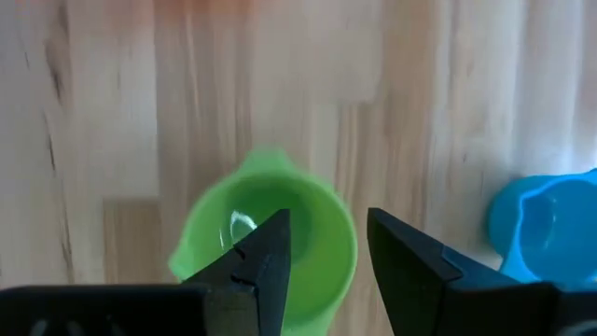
Imagine looking back at the camera from the far side of the scene. Would the light blue cup at (542, 219) be on your right or left compared to the green cup at (315, 236)?
A: left
B: right
A: left

If this photo were flipped horizontally, which side of the green cup at (315, 236) would the light blue cup at (542, 219) appear on, right or left?
A: right
B: left
B: left

